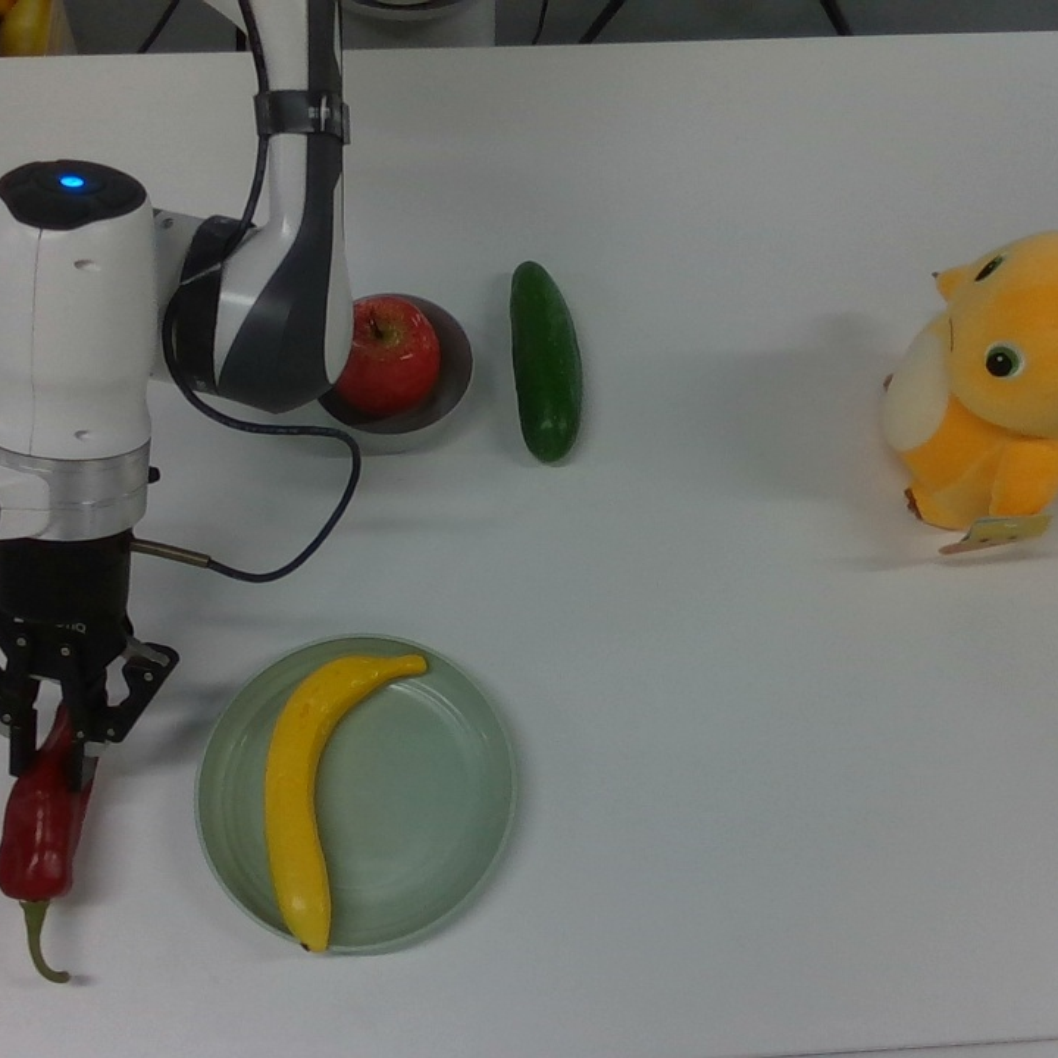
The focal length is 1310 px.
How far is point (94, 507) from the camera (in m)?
0.676
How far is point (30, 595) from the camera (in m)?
0.696
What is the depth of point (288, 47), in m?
0.692
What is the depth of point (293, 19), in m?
0.689
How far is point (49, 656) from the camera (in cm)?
74.3
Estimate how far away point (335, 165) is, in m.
0.721
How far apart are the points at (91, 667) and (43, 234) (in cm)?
25.4
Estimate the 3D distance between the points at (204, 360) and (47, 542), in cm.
12.9
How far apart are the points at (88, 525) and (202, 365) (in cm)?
10.9
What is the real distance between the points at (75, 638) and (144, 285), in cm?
21.2
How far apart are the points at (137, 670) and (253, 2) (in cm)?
37.0
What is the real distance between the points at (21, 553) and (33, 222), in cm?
17.6
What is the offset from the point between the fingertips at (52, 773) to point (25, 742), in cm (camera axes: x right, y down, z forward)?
-1.2, -2.0, -1.0
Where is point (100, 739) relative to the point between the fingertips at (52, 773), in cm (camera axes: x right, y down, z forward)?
3.3, -2.3, -1.3
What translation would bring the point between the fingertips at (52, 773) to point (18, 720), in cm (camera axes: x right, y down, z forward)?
-1.2, -3.5, -2.2
